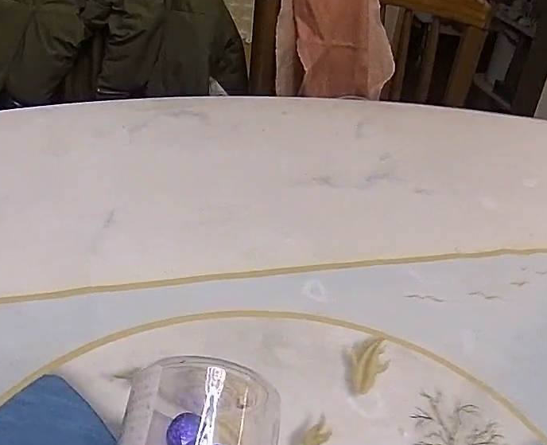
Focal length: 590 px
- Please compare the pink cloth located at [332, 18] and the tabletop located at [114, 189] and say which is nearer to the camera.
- The tabletop.
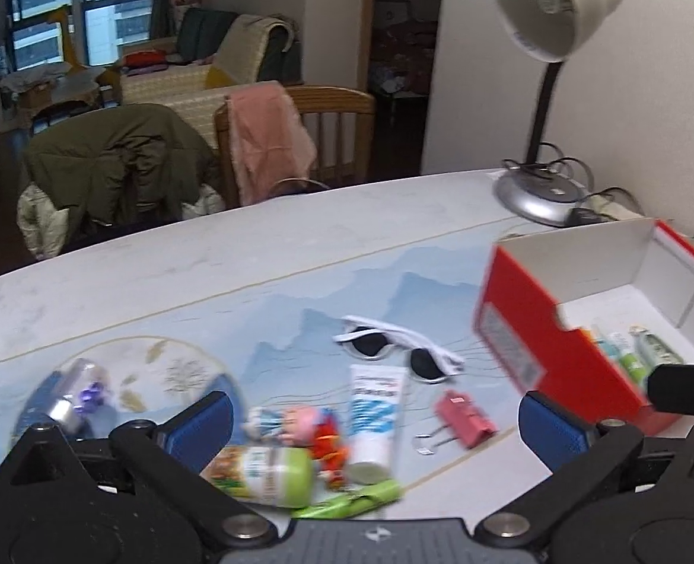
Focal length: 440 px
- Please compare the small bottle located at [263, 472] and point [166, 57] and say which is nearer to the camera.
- The small bottle located at [263, 472].
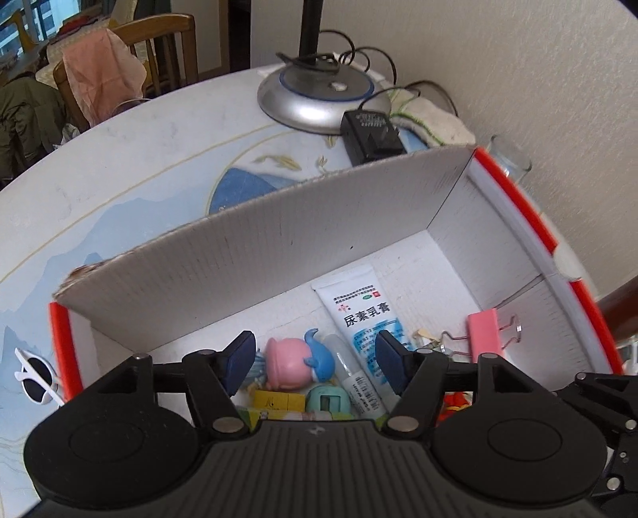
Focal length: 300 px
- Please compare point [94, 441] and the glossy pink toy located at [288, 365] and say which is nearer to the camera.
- Point [94, 441].
